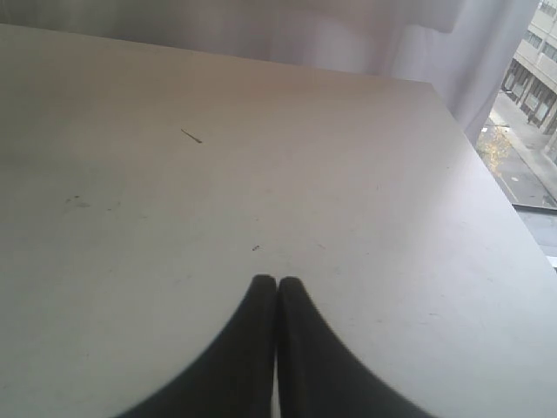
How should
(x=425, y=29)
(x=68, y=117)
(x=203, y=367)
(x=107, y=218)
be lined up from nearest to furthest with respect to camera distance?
(x=203, y=367) → (x=107, y=218) → (x=68, y=117) → (x=425, y=29)

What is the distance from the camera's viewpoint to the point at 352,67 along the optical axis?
2.291ft

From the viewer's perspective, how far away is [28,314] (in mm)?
243

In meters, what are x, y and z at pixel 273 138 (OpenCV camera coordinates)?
(-0.004, -0.054, 0.456)

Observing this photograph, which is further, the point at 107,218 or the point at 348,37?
the point at 348,37

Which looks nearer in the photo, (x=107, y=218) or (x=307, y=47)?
(x=107, y=218)

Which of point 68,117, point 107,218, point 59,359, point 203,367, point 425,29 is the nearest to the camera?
point 203,367

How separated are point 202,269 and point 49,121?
10.07 inches

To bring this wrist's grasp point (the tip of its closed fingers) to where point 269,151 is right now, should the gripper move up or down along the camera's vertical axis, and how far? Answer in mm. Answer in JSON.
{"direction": "up", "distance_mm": 69}

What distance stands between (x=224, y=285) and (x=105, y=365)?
8.1 cm

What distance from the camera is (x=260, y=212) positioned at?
34.4 cm

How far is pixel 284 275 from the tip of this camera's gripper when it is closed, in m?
0.171

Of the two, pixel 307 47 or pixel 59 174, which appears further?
pixel 307 47

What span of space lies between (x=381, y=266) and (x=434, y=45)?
49.4 cm

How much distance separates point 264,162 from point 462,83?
1.490ft

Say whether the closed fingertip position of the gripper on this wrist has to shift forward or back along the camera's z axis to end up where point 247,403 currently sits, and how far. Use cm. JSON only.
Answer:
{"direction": "back", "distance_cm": 5.9}

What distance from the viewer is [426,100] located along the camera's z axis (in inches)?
23.41

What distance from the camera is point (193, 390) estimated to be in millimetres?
65

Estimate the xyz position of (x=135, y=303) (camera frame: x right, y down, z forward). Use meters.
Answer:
(-0.085, 0.068, 0.258)

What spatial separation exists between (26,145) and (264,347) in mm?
386

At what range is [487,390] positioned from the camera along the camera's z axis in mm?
233

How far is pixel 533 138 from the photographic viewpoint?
2200mm

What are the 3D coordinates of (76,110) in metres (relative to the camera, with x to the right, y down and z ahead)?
(-0.212, -0.083, 0.455)

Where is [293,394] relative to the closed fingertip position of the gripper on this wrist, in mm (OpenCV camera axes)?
(3, 0, -52)

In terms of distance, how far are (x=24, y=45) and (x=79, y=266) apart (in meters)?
0.449

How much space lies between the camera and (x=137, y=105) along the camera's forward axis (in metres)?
0.480

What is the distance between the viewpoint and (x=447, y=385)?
23.4cm
